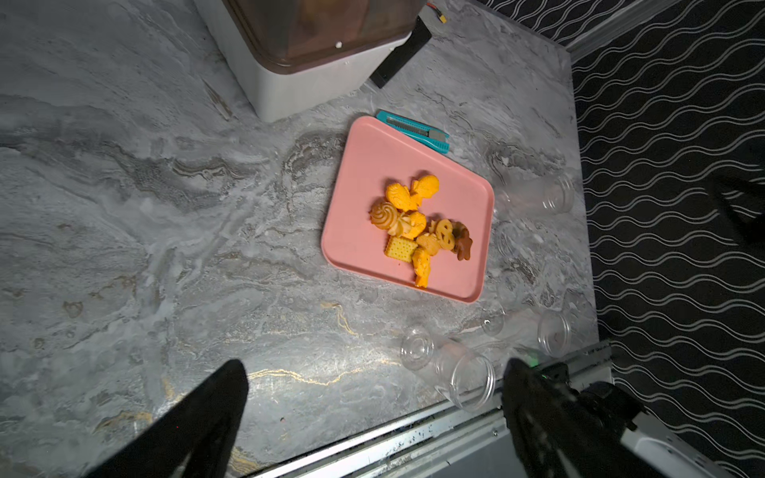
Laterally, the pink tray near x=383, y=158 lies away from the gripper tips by 12 millimeters to the right.
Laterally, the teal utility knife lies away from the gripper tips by 95 millimeters to the right.
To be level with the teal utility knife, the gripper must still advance 415 millimeters.
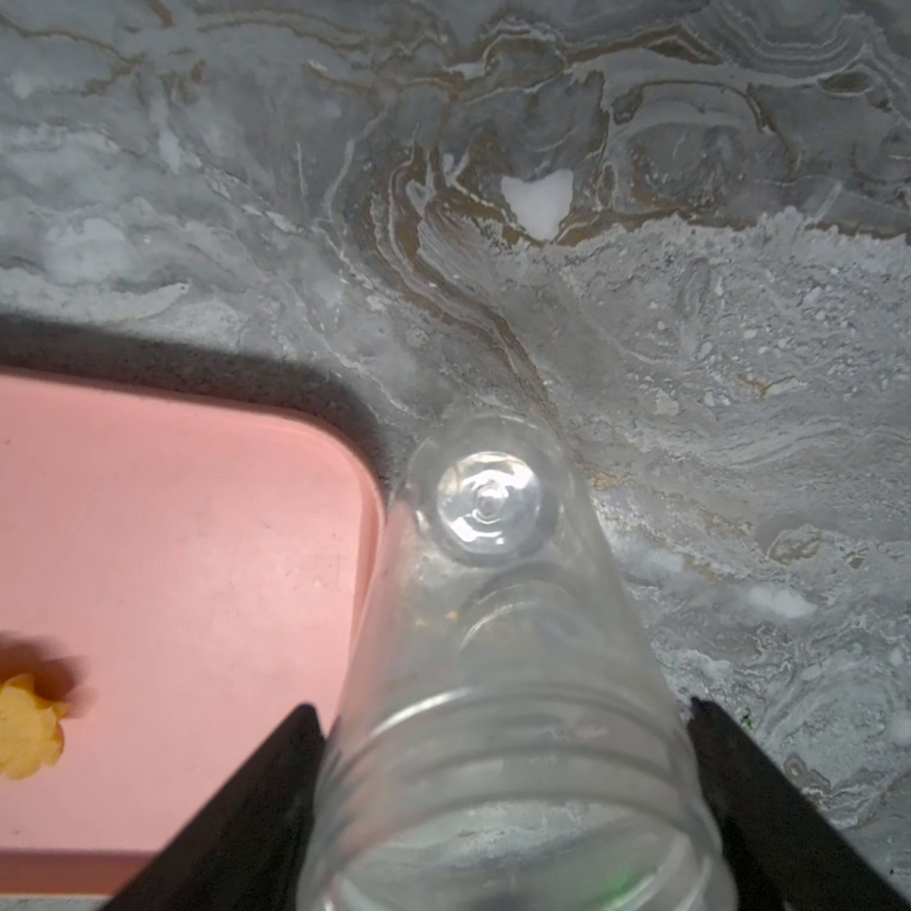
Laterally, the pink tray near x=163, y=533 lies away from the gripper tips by 120 millimeters to the left.
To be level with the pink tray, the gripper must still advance 81 millimeters.
